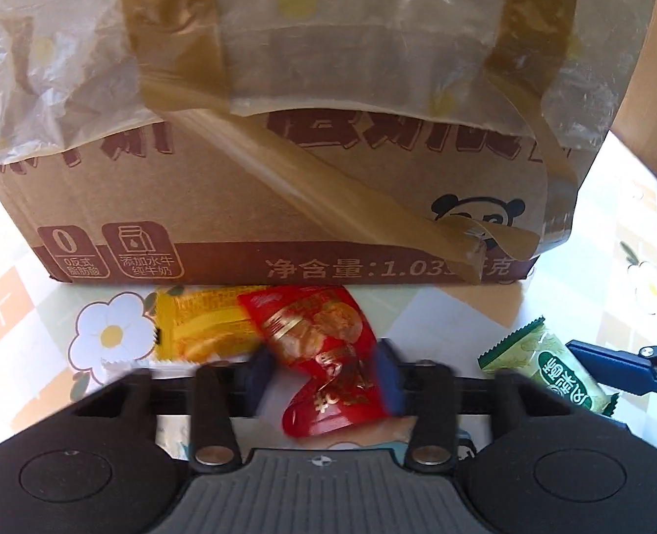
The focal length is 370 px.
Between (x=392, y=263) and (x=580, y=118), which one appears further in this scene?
(x=392, y=263)

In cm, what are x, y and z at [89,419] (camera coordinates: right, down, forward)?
(-5.1, 3.3, 6.2)

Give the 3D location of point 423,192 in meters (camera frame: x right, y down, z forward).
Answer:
(0.034, -0.027, 0.129)

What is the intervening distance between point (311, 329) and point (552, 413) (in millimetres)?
93

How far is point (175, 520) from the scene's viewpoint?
0.143 ft

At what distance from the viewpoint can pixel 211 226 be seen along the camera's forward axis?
140 millimetres

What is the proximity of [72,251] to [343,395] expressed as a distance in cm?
14.2

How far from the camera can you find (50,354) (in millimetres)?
146

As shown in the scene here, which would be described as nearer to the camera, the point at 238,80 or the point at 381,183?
the point at 238,80

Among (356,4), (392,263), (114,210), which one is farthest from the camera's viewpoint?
(392,263)

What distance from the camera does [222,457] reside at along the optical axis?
61 millimetres

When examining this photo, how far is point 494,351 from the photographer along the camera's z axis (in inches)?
5.95

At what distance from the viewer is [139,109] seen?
3.56 inches

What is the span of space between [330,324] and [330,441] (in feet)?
0.150

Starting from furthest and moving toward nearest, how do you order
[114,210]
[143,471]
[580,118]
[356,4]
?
[114,210], [580,118], [356,4], [143,471]

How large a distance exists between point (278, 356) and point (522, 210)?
11.6 centimetres

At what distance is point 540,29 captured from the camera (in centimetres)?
7.6

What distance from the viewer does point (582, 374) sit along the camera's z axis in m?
0.132

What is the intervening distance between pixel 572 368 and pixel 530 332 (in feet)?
0.091

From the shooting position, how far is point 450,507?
4.6 cm

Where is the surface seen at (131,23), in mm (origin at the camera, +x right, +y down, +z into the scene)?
(-52, -64, 71)

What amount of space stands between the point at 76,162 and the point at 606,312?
274 mm

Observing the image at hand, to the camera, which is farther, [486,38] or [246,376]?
[246,376]
